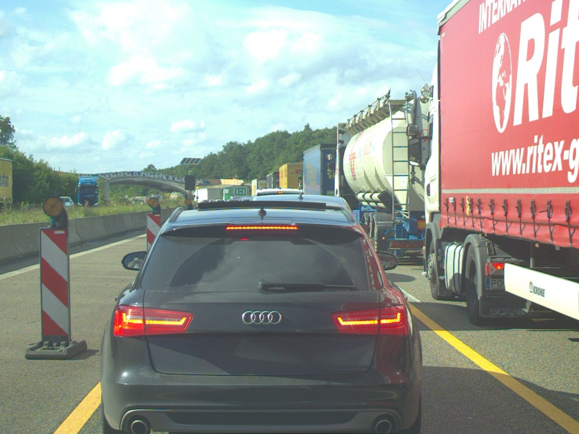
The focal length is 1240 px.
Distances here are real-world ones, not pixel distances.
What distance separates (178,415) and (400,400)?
1147 mm

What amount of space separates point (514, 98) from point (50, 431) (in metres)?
6.47

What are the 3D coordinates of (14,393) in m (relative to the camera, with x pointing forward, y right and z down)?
(9.59, -2.13, 1.36)

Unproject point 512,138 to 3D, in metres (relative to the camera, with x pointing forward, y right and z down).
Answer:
(12.57, 2.26, -0.79)

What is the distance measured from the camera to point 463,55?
16.2m

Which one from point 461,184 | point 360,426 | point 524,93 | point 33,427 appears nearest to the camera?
point 360,426

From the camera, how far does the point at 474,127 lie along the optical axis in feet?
49.7

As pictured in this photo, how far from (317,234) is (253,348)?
79cm

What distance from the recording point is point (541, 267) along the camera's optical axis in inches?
552

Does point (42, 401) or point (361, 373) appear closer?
point (361, 373)

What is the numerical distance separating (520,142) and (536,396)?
11.4 ft

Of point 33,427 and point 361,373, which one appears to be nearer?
point 361,373

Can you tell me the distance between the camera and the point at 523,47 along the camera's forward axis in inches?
475

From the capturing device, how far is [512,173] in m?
12.8

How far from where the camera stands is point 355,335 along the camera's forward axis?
6455 millimetres

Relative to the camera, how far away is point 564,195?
34.3 ft

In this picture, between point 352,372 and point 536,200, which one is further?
point 536,200

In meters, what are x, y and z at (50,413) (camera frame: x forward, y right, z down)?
(8.74, -1.68, 1.38)

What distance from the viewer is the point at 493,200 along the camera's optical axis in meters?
13.9

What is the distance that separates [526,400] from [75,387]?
3.55 meters

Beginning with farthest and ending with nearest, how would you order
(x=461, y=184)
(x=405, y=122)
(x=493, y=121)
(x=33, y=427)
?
(x=405, y=122), (x=461, y=184), (x=493, y=121), (x=33, y=427)

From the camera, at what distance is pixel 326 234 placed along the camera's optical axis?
6842 millimetres

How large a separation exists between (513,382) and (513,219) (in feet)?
9.36
